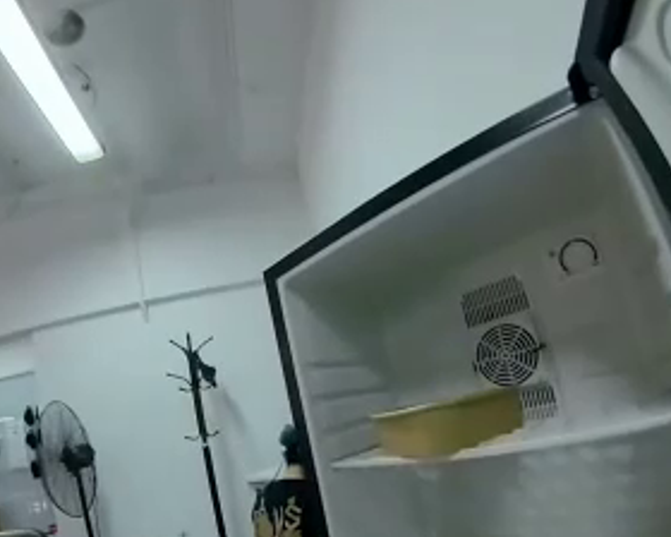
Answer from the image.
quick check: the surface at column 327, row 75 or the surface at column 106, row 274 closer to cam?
surface at column 327, row 75
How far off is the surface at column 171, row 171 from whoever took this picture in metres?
3.00
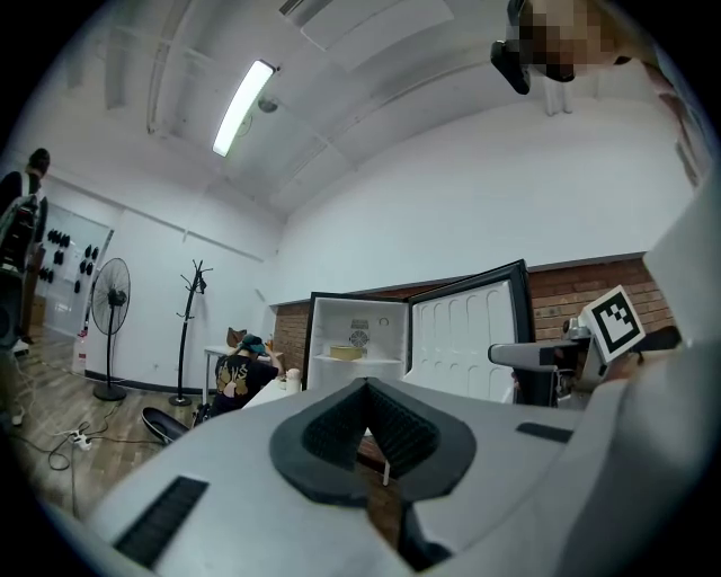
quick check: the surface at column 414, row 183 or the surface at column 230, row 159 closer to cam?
surface at column 414, row 183
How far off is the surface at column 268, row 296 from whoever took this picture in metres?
2.59
